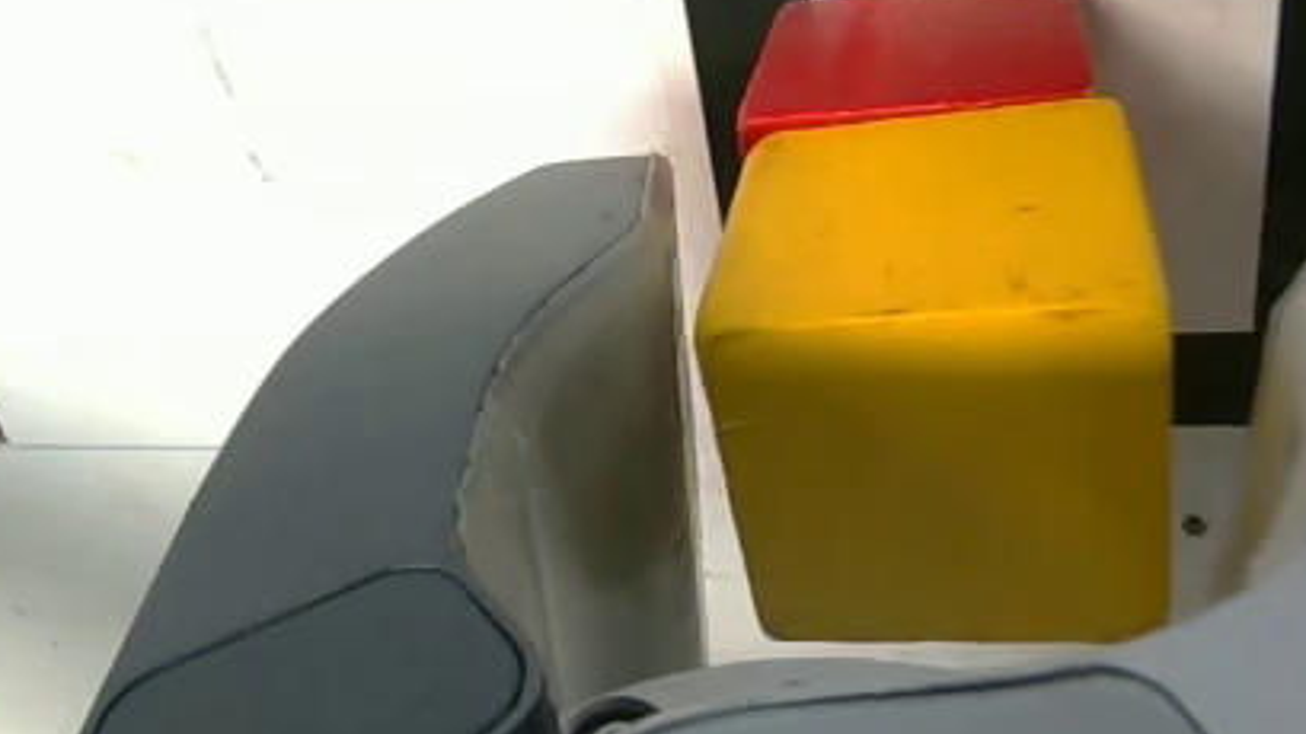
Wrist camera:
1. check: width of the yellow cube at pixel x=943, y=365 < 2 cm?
no
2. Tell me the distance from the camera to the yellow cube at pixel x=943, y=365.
10.8 cm
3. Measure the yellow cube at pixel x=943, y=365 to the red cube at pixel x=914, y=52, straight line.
5.5 cm
